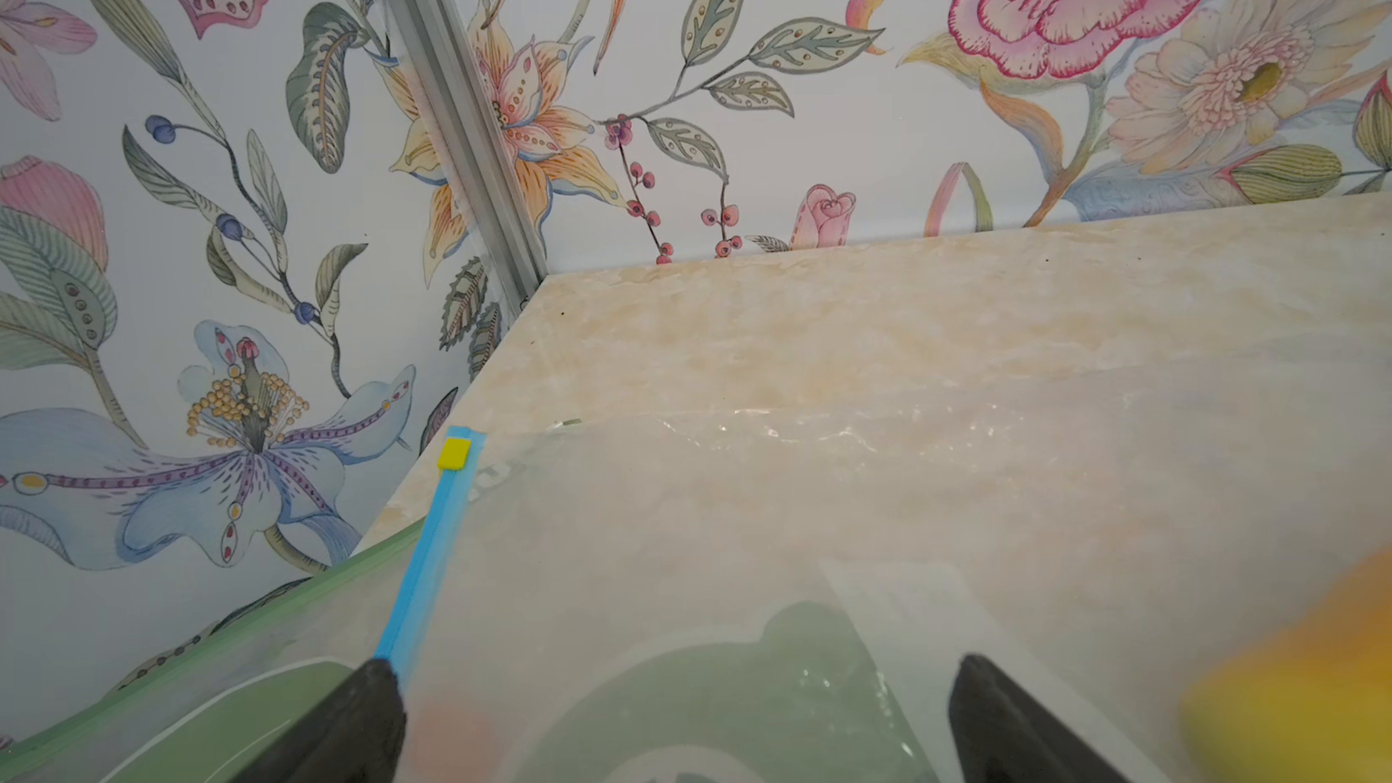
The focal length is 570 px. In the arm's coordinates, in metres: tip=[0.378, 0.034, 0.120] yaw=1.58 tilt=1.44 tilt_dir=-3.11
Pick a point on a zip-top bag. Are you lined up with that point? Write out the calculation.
Zip-top bag: at (667, 545)
Spot straight below the gripper: below the image
Offset right in the image ≈ -0.026 m
Offset up in the image ≈ 0.119 m
Image right, in the arm's axes = (cos(yaw), sin(yaw)) = (cos(1.58), sin(1.58)) = (-0.009, 1.000)
Image up, in the arm's axes = (-sin(yaw), cos(yaw)) = (-1.000, -0.009)
Move = offset right × image right + offset up × image up = -0.026 × (-0.009, 1.000) + 0.119 × (-1.000, -0.009) = (-0.119, -0.027) m
New position = tip + move = (0.378, 0.034) + (-0.119, -0.027) = (0.259, 0.007) m
Distance to move = √((-0.119)² + (-0.027)²) = 0.122 m
Lined up (within 0.02 m)? 0.122 ≥ 0.02, so no
